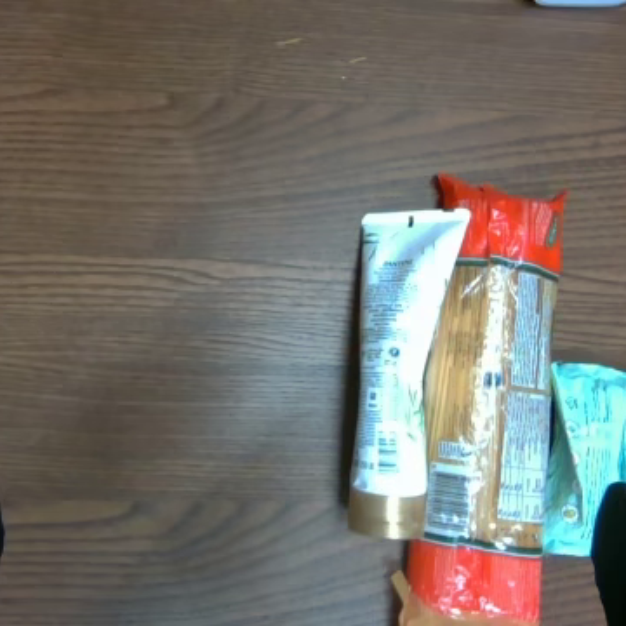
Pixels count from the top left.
How far does the packet seen at x=607, y=400 sit from the gripper fingertips?
The packet seen at x=607, y=400 is 351 mm away.

Distance from the jaw tips to the tube seen at x=411, y=240 along the approach axis?
287 mm in the pointing direction.

Does the tube seen at x=411, y=240 lie left or right of the jaws?
Right, I think.

